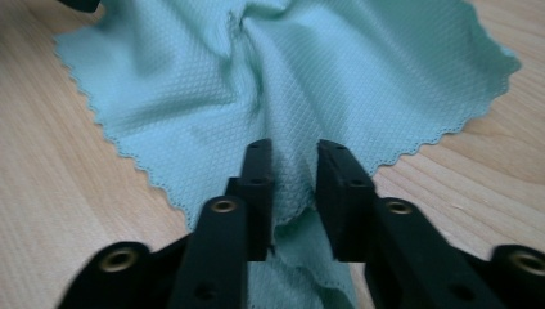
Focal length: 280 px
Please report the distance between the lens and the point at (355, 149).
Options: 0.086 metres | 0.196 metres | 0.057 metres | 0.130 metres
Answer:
0.130 metres
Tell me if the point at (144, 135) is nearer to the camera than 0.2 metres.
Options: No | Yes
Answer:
Yes
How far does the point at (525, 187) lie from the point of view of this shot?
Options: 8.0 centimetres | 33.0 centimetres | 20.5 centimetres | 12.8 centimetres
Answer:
12.8 centimetres
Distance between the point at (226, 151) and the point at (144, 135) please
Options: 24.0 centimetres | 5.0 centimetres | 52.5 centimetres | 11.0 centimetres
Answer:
5.0 centimetres
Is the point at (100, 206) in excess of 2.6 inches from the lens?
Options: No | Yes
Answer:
Yes
